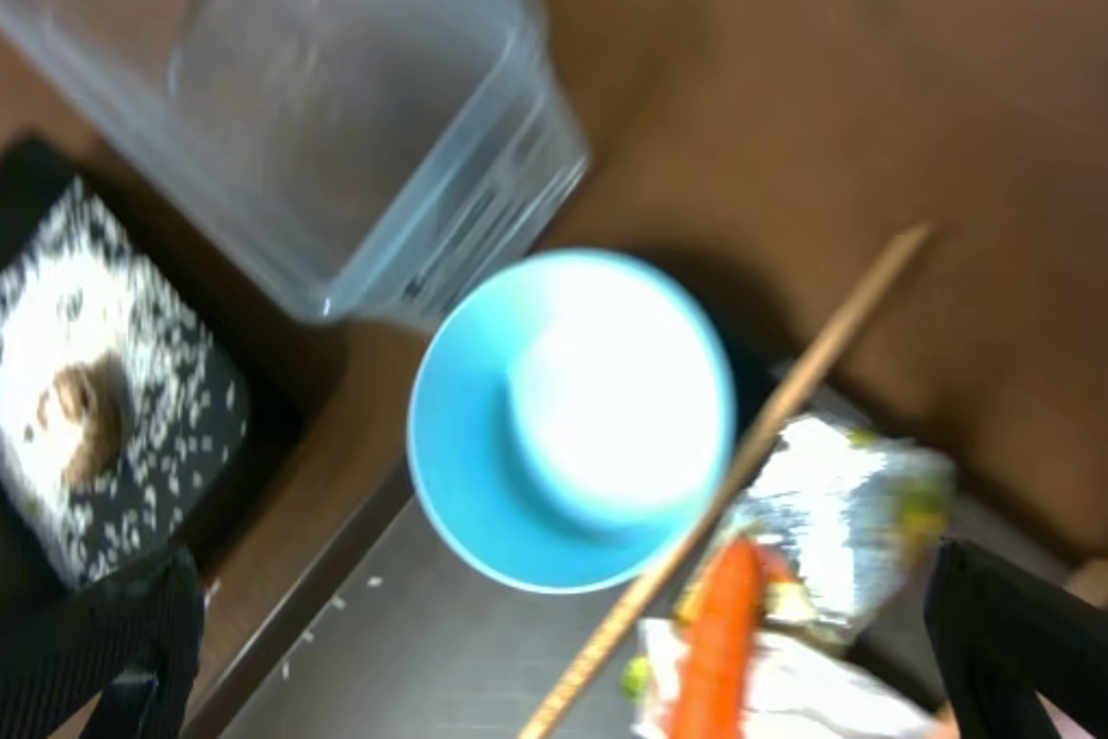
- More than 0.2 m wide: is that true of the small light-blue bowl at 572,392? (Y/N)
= N
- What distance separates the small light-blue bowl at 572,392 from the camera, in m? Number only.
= 0.298
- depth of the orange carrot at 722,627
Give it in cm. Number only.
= 24.2
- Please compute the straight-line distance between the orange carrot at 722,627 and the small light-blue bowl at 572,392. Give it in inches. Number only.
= 4.3
